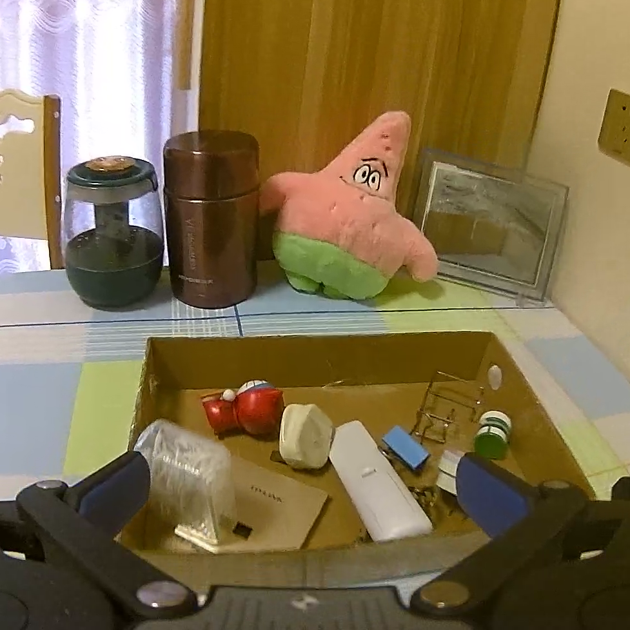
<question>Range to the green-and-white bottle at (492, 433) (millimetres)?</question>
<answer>about 393 millimetres</answer>
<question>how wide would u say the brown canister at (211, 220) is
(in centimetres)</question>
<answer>about 10.5 centimetres</answer>
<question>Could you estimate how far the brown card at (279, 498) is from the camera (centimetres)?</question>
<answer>about 35.0 centimetres</answer>
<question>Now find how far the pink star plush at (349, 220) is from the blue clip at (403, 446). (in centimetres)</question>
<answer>about 26.3 centimetres</answer>
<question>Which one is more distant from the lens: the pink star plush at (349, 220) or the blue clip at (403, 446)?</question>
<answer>the pink star plush</answer>
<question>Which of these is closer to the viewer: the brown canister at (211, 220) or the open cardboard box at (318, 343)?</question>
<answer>the open cardboard box</answer>
